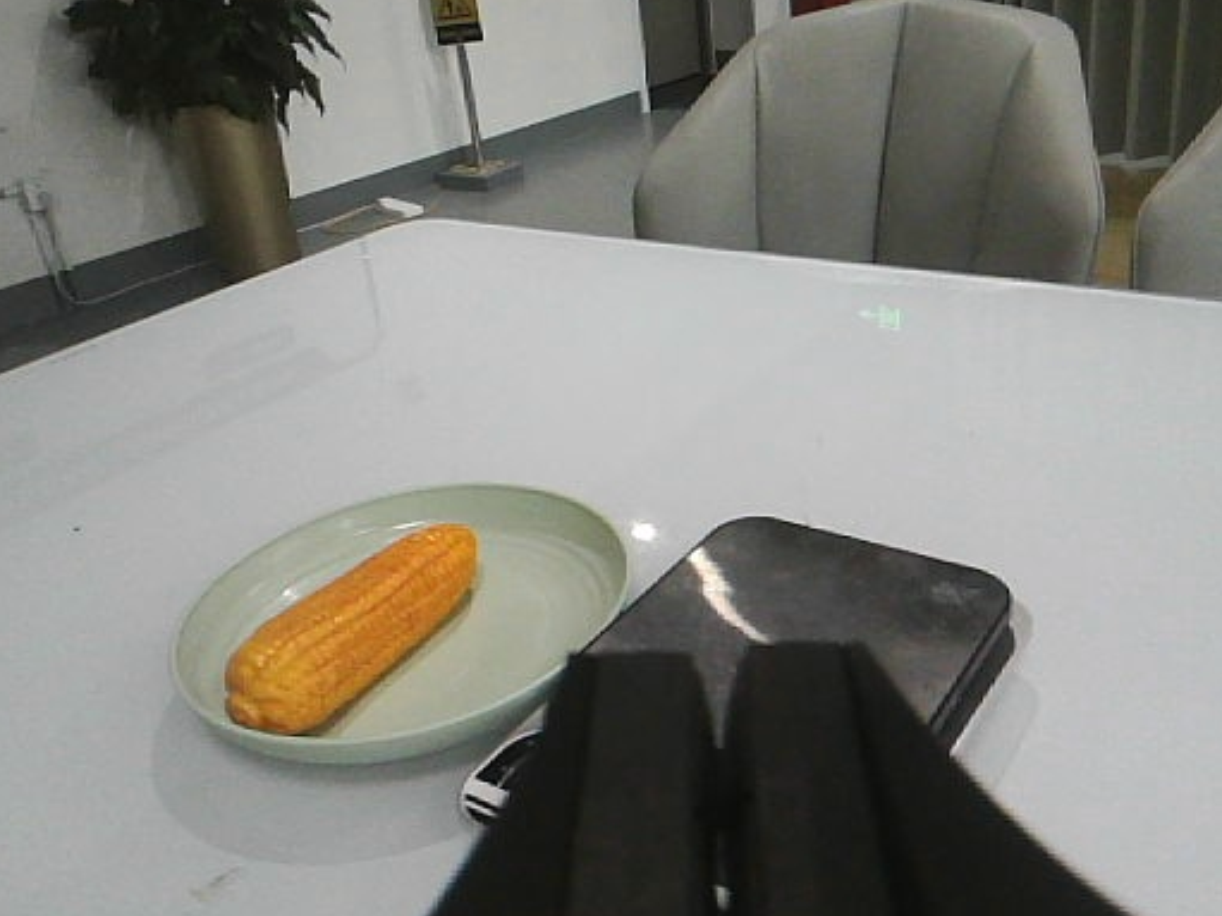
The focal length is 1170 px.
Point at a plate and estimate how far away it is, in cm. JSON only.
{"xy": [551, 579], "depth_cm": 55.6}
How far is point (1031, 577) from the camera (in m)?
0.539
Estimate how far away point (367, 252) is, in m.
1.126
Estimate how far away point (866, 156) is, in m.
1.253
